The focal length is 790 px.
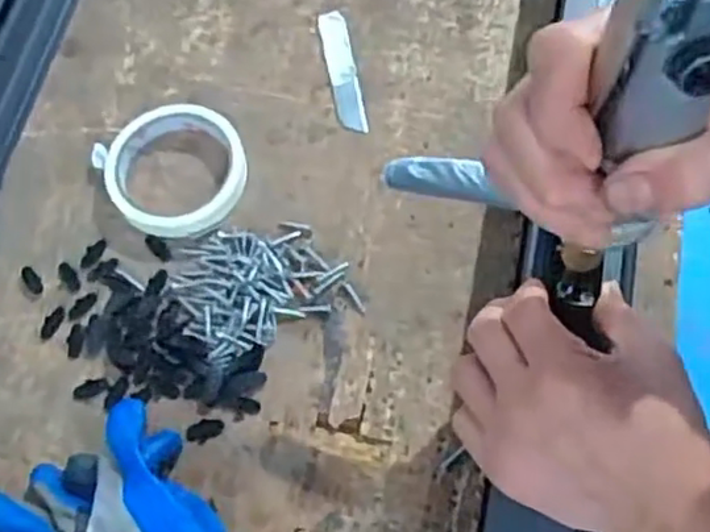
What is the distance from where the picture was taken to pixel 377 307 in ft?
1.669

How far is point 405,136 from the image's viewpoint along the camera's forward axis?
55.7cm

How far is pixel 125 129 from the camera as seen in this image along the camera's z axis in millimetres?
542

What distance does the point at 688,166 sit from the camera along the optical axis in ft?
0.866

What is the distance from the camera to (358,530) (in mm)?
459

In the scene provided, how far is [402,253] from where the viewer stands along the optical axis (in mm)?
524

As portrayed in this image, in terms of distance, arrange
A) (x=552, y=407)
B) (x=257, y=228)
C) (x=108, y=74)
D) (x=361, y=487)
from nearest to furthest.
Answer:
(x=552, y=407) → (x=361, y=487) → (x=257, y=228) → (x=108, y=74)

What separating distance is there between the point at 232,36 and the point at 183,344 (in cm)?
24.3

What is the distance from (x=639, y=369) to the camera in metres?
0.371

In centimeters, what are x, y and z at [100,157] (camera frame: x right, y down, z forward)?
(-17.8, -7.6, 54.6)

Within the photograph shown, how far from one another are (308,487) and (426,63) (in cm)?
30.9

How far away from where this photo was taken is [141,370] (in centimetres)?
49.3

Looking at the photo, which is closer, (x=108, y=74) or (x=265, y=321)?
(x=265, y=321)

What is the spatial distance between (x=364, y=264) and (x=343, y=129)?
105mm

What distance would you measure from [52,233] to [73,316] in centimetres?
6.6

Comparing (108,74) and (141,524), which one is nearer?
(141,524)

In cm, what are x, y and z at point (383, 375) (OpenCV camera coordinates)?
(1.8, 6.8, 49.3)

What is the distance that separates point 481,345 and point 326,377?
0.130 metres

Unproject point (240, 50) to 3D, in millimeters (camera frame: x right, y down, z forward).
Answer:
(-85, -160, 587)

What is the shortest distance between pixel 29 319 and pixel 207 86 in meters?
0.209

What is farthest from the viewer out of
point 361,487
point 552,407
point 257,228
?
point 257,228

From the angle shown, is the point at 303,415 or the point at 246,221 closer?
the point at 303,415

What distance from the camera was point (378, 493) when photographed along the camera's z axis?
0.466 m
